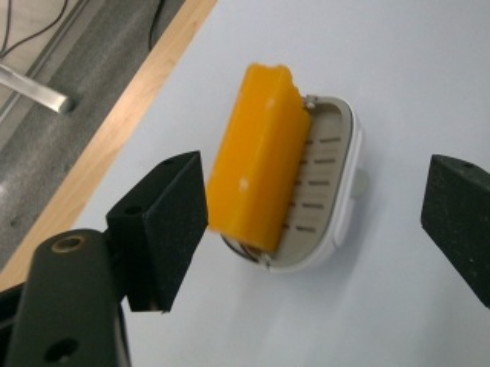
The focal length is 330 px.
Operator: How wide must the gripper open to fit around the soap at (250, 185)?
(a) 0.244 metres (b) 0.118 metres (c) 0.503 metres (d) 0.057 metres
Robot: d
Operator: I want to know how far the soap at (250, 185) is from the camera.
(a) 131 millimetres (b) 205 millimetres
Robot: b
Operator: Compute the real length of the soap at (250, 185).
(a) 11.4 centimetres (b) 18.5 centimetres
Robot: a
